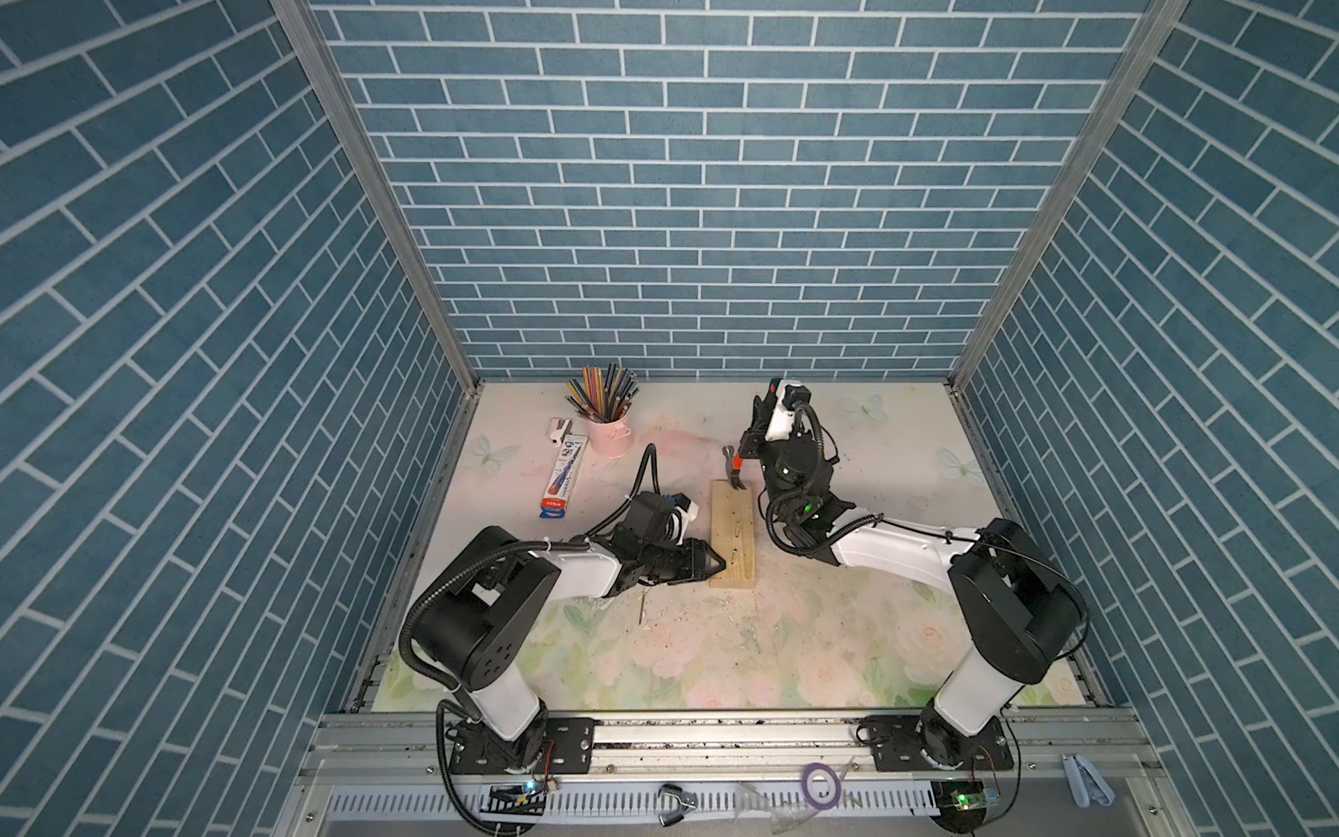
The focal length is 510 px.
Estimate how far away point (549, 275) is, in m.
1.052
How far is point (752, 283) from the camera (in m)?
1.063
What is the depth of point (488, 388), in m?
1.231
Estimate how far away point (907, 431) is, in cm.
115.4
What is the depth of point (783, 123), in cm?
82.9
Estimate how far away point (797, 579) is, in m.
0.920
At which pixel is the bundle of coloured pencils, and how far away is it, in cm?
(598, 395), 104.4 cm
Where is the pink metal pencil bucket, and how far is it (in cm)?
(609, 440), 103.2 cm
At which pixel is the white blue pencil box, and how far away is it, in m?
(556, 497), 1.009 m
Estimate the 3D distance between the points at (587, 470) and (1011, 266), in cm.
95.8
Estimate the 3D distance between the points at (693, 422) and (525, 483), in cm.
38.1
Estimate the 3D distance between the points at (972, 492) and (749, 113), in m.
0.827
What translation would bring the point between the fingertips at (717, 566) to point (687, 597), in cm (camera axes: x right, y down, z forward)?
-5.3, 5.4, -0.1
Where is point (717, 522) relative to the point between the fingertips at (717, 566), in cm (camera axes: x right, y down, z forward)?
0.2, -6.8, 5.1
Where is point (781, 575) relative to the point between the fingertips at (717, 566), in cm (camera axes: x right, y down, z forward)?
11.7, 2.3, 2.6
